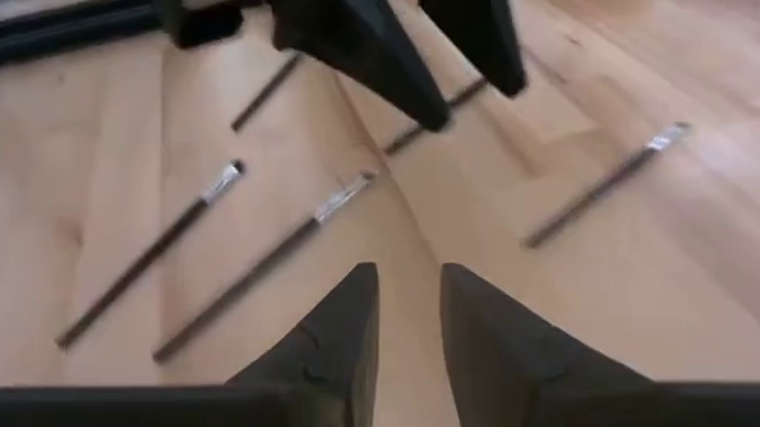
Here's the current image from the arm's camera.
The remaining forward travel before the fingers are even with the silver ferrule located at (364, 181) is 0.182 metres.
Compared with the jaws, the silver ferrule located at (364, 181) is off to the left.
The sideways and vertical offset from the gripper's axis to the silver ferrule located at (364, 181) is 0.011 metres left and 0.037 metres down.
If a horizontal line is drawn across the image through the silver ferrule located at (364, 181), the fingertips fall below it.
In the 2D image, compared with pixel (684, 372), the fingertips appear higher.
